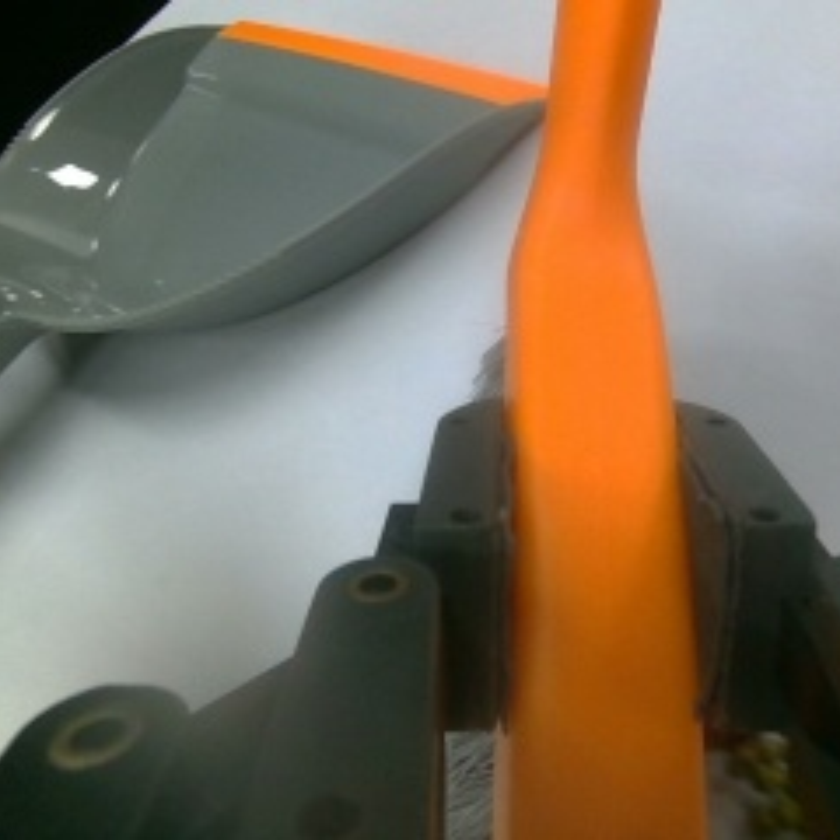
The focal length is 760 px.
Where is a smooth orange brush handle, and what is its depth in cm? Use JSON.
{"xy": [600, 775], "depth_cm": 7.4}
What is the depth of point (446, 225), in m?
0.218
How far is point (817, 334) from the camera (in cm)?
16.0
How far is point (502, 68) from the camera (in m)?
0.245
